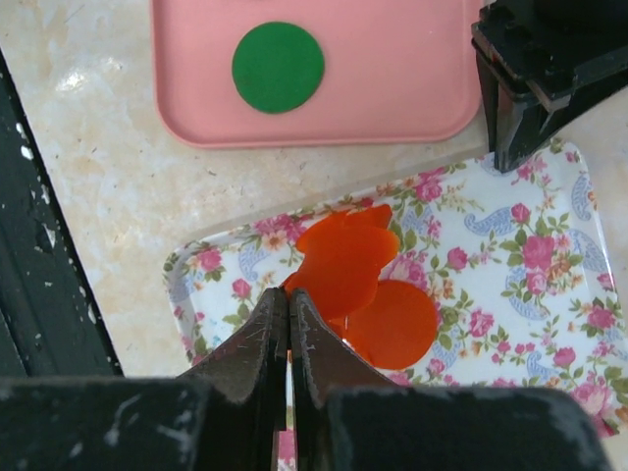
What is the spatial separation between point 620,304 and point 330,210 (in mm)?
220

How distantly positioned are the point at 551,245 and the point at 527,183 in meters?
0.048

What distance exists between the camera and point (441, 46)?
293mm

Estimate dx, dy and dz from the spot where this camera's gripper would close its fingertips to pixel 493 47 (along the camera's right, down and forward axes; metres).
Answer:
(0.101, -0.118, 0.071)

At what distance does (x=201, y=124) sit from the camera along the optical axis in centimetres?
29.5

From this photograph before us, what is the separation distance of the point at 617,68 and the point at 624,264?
0.549 feet

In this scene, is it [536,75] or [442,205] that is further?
[442,205]

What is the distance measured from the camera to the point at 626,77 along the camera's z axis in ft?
0.727

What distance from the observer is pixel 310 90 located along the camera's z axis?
291mm

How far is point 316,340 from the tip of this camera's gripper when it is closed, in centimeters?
5.5

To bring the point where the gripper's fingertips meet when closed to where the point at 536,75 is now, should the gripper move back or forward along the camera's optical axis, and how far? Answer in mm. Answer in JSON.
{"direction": "forward", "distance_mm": 52}

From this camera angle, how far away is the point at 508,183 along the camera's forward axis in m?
0.301

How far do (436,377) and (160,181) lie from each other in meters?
0.245

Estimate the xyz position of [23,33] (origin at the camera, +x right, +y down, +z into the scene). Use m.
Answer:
(-0.207, -0.144, 0.293)

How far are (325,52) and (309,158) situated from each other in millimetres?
73

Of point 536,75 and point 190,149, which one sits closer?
point 536,75

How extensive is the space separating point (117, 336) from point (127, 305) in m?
0.025

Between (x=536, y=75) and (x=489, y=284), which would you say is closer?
(x=536, y=75)

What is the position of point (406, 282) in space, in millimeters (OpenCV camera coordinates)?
(65, 33, 303)

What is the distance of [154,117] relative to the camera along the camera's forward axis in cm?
29.8

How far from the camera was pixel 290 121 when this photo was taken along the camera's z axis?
0.971ft

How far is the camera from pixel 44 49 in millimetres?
293

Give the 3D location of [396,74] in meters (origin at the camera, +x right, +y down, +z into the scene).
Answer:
(0.057, -0.111, 0.294)

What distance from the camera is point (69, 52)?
29.4 cm

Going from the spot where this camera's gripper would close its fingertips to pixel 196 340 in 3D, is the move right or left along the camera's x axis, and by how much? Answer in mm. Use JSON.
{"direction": "left", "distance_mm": 77}
